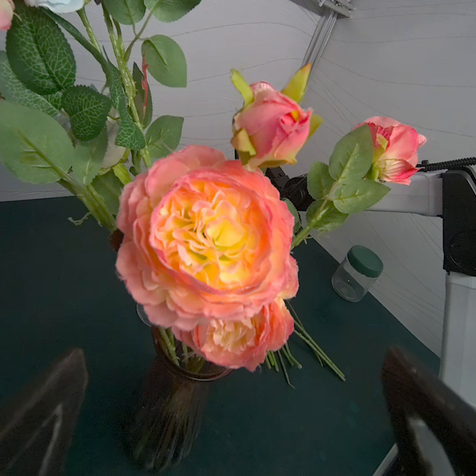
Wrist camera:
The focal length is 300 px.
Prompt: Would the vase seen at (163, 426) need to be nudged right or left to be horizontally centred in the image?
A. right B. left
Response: A

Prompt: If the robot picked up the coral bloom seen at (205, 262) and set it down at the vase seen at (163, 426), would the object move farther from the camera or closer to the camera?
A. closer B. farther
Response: B

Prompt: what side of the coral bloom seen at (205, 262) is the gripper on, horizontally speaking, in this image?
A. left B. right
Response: B

